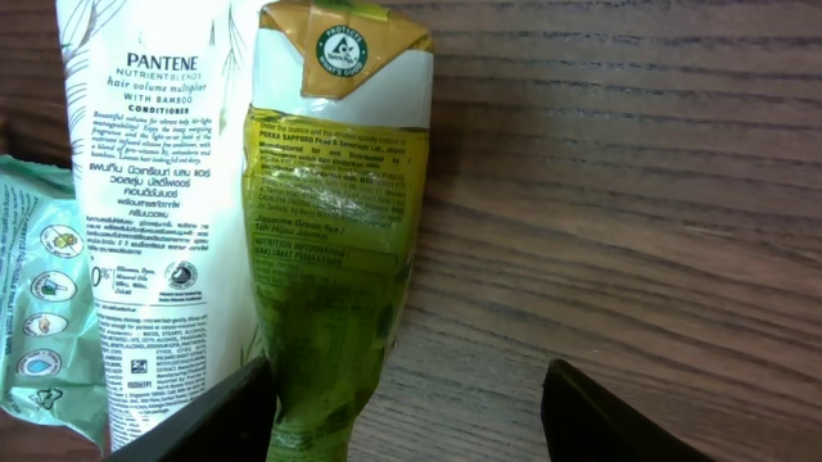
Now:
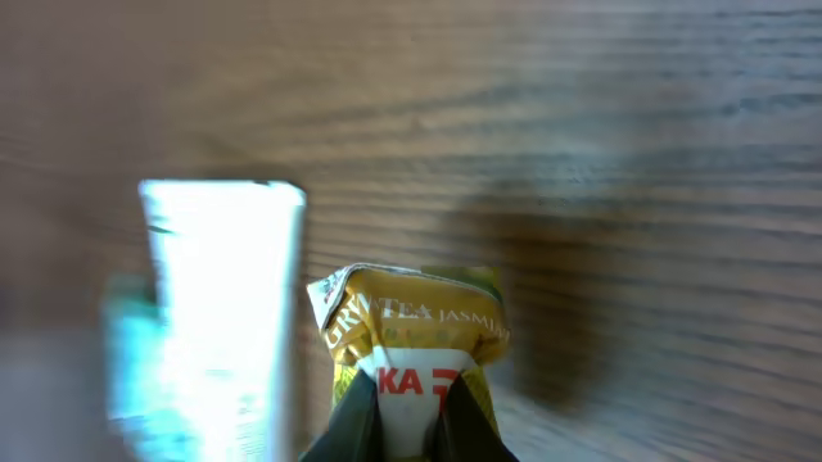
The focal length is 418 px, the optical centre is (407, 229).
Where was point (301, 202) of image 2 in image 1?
out of view
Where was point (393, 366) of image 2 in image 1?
moved
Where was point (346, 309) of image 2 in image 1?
moved
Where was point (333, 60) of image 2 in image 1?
out of view
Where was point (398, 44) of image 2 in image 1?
out of view
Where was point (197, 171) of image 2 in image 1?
out of view
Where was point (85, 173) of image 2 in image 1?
out of view
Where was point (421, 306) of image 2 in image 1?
moved
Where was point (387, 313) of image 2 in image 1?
moved
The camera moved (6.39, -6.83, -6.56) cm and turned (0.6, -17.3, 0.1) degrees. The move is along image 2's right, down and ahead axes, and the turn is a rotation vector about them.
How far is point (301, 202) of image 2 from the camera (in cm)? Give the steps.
In image 1: out of view, so can't triangulate
Depth by eye: about 20.3 cm
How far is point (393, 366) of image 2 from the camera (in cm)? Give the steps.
In image 1: it moved, so can't triangulate
Depth by eye: about 8.0 cm
